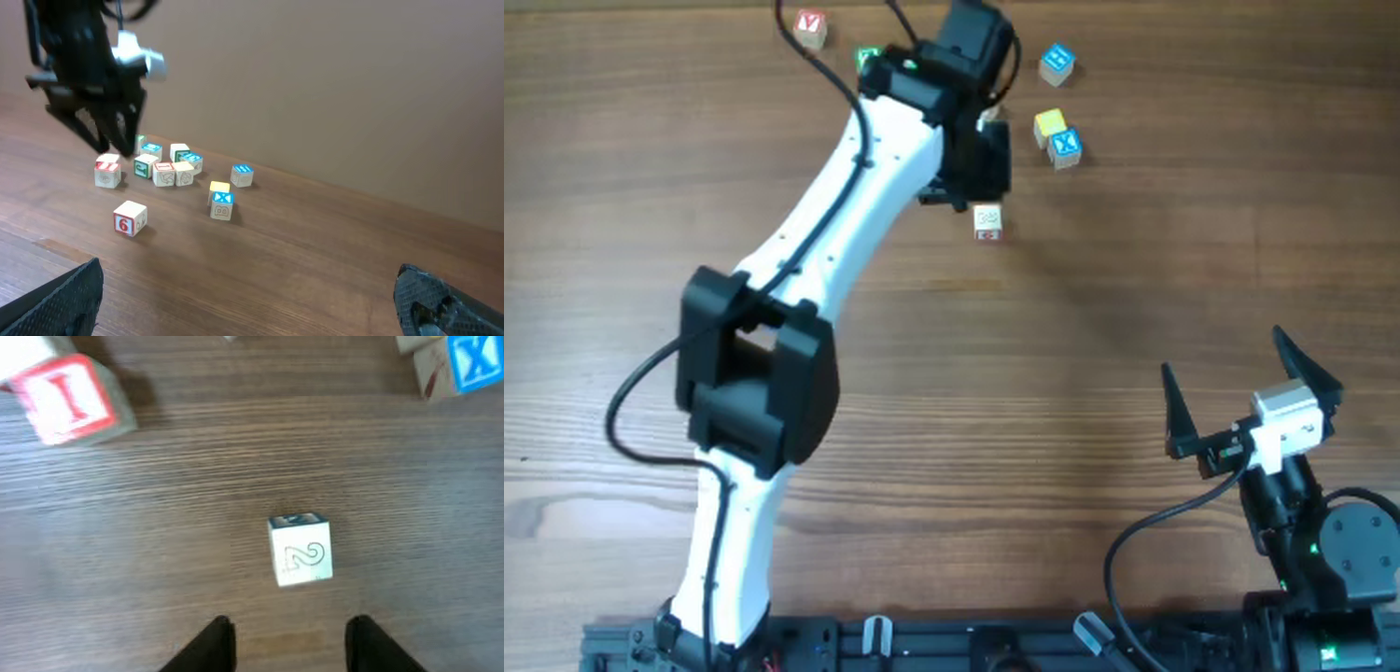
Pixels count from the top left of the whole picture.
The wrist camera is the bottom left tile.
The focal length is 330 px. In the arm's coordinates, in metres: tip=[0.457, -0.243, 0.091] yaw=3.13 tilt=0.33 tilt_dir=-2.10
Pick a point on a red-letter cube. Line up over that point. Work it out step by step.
Red-letter cube: at (69, 397)
Going straight down, the gripper lands at: (269, 556)
Offset right in the image ≈ -0.085 m
Offset up in the image ≈ 0.075 m
Image right, in the arm's axes = (cos(yaw), sin(yaw)) = (cos(3.13), sin(3.13)) = (-1.000, 0.012)
Image up, in the arm's axes = (-sin(yaw), cos(yaw)) = (-0.012, -1.000)
Move = offset right · image right + offset up · image up = -0.085 · (-1.000, 0.012) + 0.075 · (-0.012, -1.000) = (0.084, -0.076) m
New position = tip + move = (0.457, -0.243) + (0.084, -0.076) = (0.541, -0.319) m
Distance to move = √(0.084² + (-0.076)²) = 0.113 m
Already lined up (within 0.02 m)? 0.113 ≥ 0.02, so no
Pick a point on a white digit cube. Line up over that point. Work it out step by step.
White digit cube: at (301, 549)
Going straight down, the gripper lands at: (269, 556)
Offset right in the image ≈ 0.016 m
Offset up in the image ≈ 0.005 m
Image right, in the arm's axes = (cos(yaw), sin(yaw)) = (cos(3.13), sin(3.13)) = (-1.000, 0.012)
Image up, in the arm's axes = (-sin(yaw), cos(yaw)) = (-0.012, -1.000)
Move = offset right · image right + offset up · image up = 0.016 · (-1.000, 0.012) + 0.005 · (-0.012, -1.000) = (-0.016, -0.005) m
New position = tip + move = (0.457, -0.243) + (-0.016, -0.005) = (0.441, -0.248) m
Distance to move = √((-0.016)² + (-0.005)²) = 0.017 m
Already lined up (within 0.02 m)? 0.017 < 0.02, so yes
